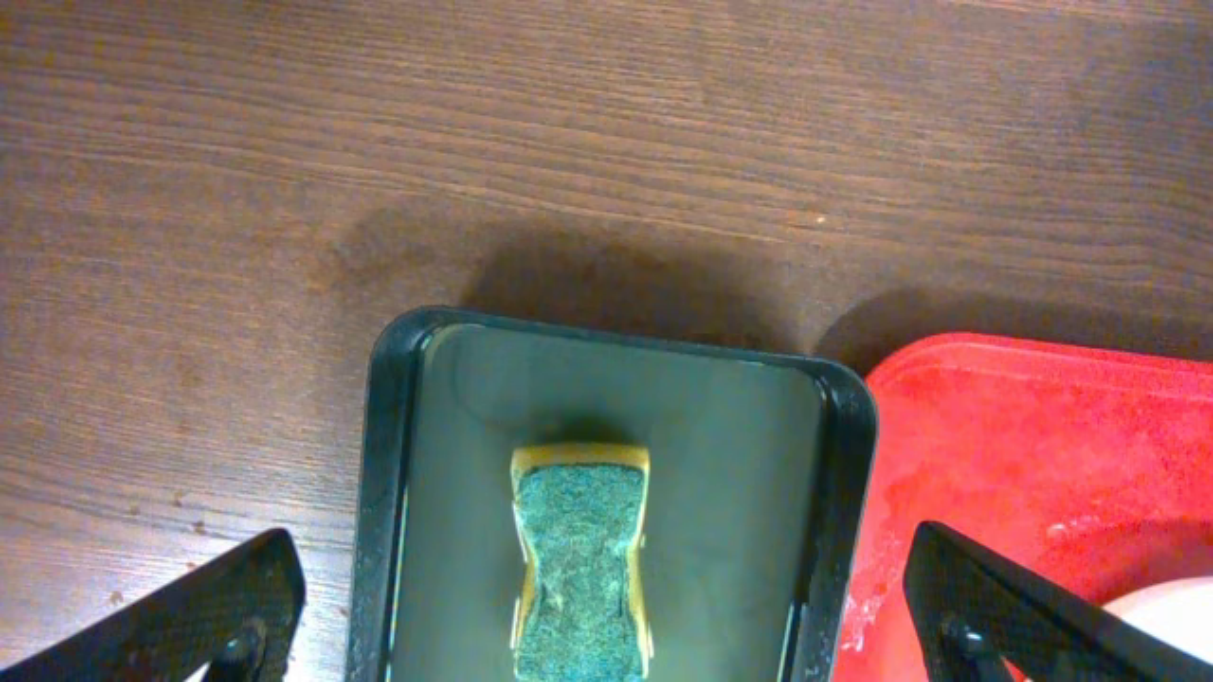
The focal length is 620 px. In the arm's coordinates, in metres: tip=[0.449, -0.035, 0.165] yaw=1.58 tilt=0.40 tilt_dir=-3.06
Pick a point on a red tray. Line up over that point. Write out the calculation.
Red tray: at (1047, 448)
Going straight down, the gripper lands at: (618, 400)
Error right in the picture ≈ 0.186 m
Error up in the picture ≈ -0.020 m
Picture right, in the arm's axes = (cos(yaw), sin(yaw)) = (cos(1.58), sin(1.58)) = (-0.009, 1.000)
Picture up, in the arm's axes = (-sin(yaw), cos(yaw)) = (-1.000, -0.009)
Move = error right * picture right + error up * picture up = 0.186 * (-0.009, 1.000) + (-0.020) * (-1.000, -0.009) = (0.018, 0.186) m
Target = tip + move = (0.449, -0.035) + (0.018, 0.186) = (0.467, 0.151) m
Distance to move = sqrt(0.018^2 + 0.186^2) = 0.187 m
Lined up already (within 0.02 m)? 0.187 >= 0.02, so no
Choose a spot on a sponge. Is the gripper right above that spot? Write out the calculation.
Sponge: at (579, 641)
Going straight down, the gripper lands at: (618, 400)
Error right in the picture ≈ -0.015 m
Error up in the picture ≈ -0.093 m
Picture right, in the arm's axes = (cos(yaw), sin(yaw)) = (cos(1.58), sin(1.58)) = (-0.009, 1.000)
Picture up, in the arm's axes = (-sin(yaw), cos(yaw)) = (-1.000, -0.009)
Move = error right * picture right + error up * picture up = -0.015 * (-0.009, 1.000) + (-0.093) * (-1.000, -0.009) = (0.093, -0.014) m
Target = tip + move = (0.449, -0.035) + (0.093, -0.014) = (0.542, -0.049) m
Distance to move = sqrt(0.093^2 + (-0.014)^2) = 0.094 m
Lined up (within 0.02 m)? 0.094 >= 0.02, so no
